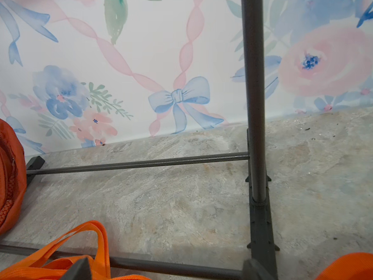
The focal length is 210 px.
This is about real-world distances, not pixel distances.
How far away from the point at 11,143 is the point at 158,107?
345 mm

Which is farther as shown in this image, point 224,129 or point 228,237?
point 224,129

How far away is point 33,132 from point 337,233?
0.742 meters

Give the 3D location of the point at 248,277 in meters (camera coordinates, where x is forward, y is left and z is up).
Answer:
(0.087, -0.025, -0.053)

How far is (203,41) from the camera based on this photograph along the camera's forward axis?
1.337 feet

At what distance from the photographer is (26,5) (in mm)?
403

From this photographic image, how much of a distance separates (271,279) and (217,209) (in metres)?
0.269

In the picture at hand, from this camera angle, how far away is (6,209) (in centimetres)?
42.4

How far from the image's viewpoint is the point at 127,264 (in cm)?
29.4

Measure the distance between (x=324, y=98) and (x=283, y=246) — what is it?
293 mm

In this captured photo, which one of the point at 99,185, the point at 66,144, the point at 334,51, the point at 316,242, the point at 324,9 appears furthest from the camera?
the point at 66,144

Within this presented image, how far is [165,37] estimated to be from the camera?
41.0 cm

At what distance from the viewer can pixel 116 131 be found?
564 mm

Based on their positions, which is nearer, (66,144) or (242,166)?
(242,166)

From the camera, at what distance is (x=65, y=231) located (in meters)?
0.387

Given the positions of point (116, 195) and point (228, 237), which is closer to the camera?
point (228, 237)

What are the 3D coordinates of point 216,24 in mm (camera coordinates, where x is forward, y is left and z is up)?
(388, -50, 188)

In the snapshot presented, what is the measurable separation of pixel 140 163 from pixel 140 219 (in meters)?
0.114

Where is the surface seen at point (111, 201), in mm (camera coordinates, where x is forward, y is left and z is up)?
(409, 152, -116)

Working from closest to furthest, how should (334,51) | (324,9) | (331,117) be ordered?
(324,9) → (334,51) → (331,117)

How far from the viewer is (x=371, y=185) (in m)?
0.307

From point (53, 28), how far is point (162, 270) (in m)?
0.472

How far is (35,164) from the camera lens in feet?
1.845
